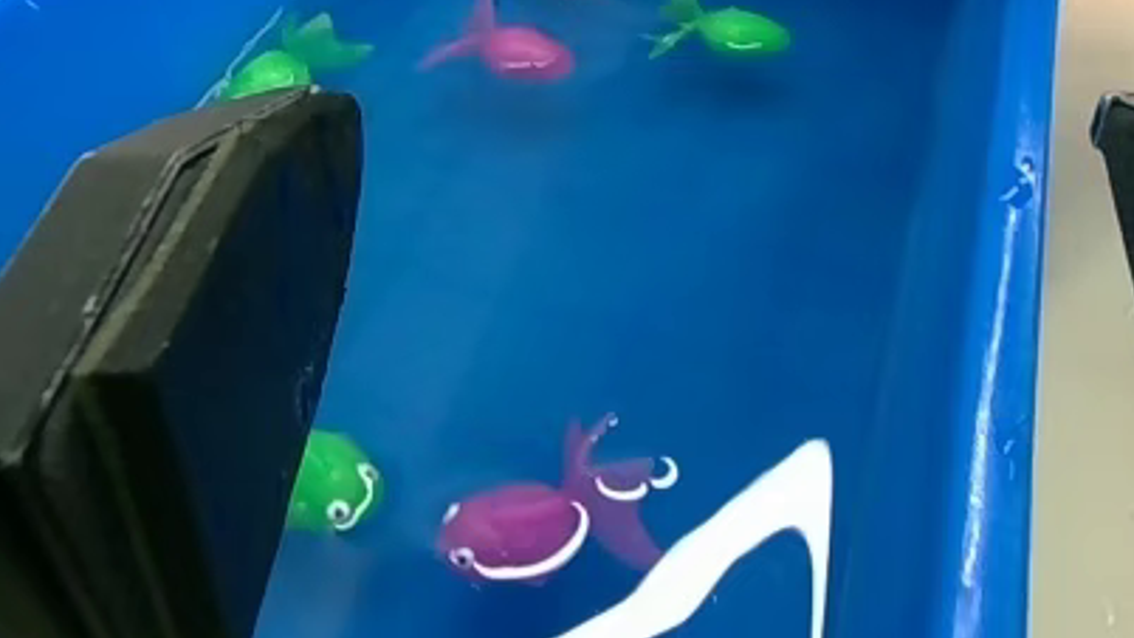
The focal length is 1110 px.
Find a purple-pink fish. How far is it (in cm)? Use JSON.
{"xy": [548, 518], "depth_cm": 19.0}
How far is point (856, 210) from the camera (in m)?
0.258
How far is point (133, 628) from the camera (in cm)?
6.2
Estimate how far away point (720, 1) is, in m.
0.313
